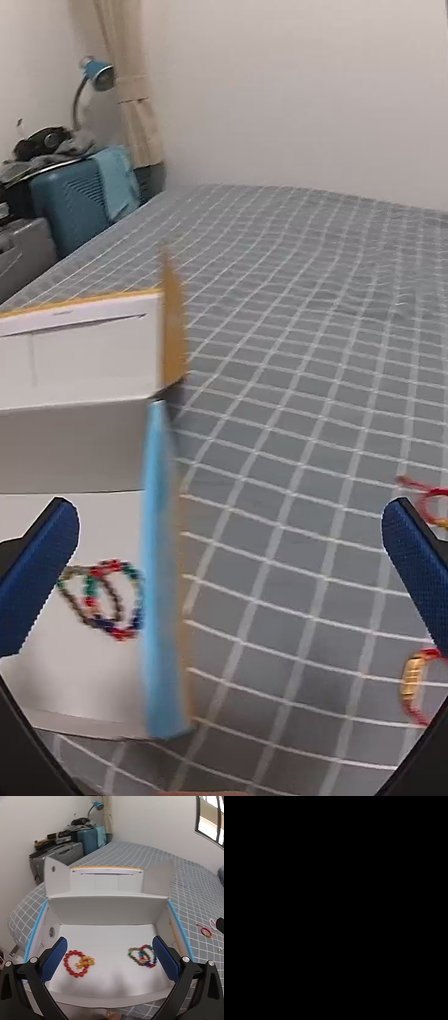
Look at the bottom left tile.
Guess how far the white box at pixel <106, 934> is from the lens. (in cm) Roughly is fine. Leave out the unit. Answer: 32
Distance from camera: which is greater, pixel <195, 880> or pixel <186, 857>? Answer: pixel <186, 857>
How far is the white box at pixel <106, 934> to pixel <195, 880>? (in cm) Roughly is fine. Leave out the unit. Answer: 90
